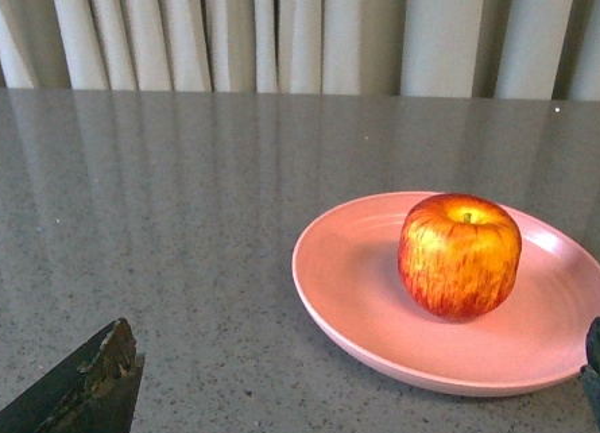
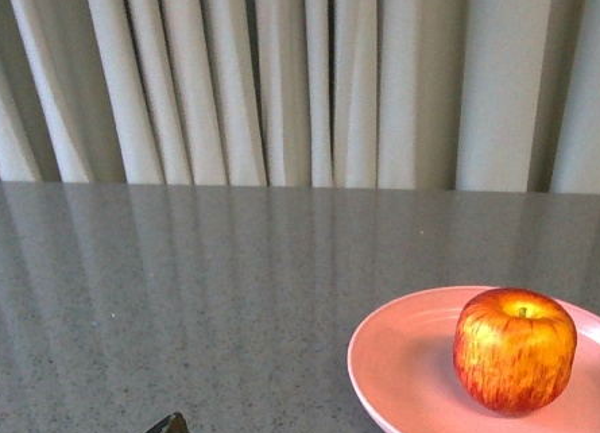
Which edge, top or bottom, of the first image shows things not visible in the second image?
Bottom.
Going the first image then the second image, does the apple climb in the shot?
No.
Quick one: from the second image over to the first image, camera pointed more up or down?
Down.
